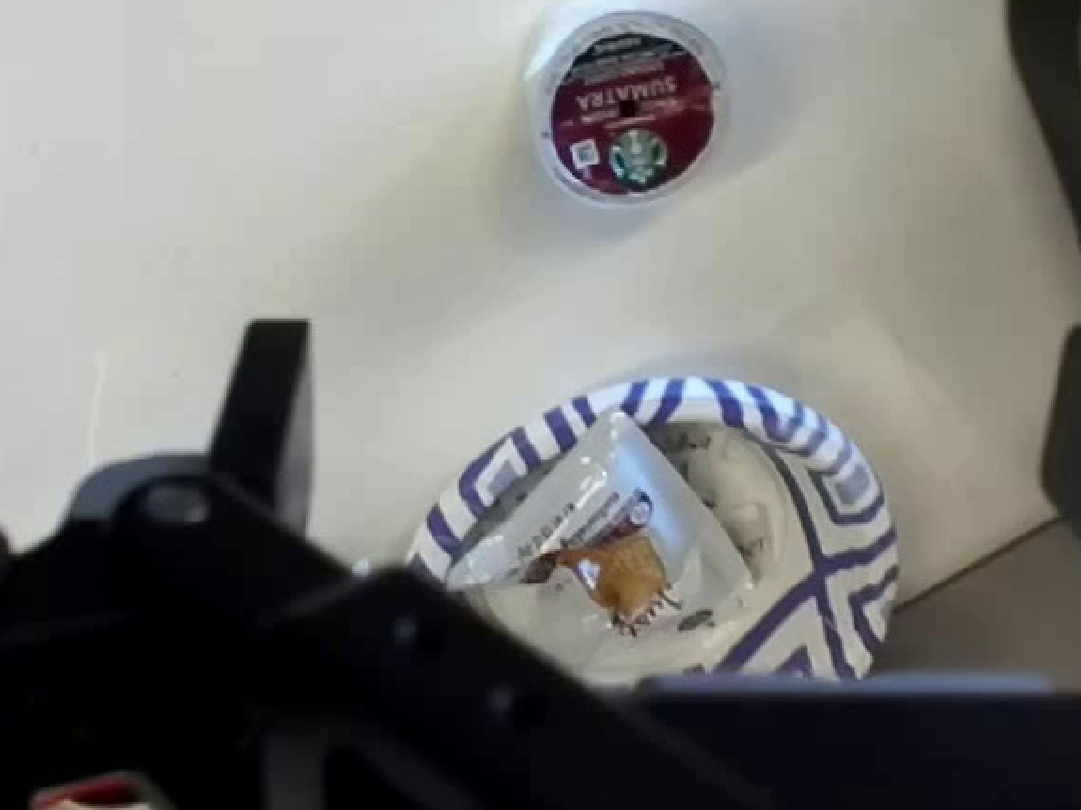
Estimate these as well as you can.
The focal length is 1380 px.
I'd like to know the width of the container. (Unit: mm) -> 44mm
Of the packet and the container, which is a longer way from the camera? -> the packet
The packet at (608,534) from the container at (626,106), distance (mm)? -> 128mm
